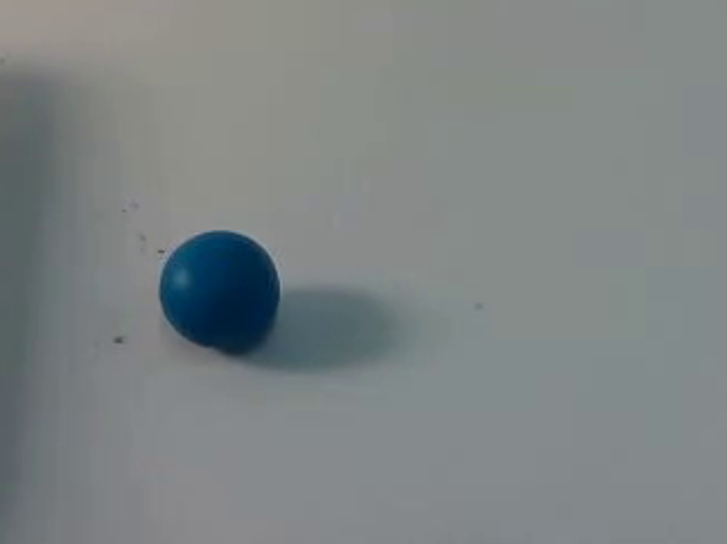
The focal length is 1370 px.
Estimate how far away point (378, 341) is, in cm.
49.4
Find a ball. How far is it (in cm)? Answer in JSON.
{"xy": [222, 290], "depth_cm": 45.7}
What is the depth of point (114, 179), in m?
0.564
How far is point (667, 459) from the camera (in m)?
0.451
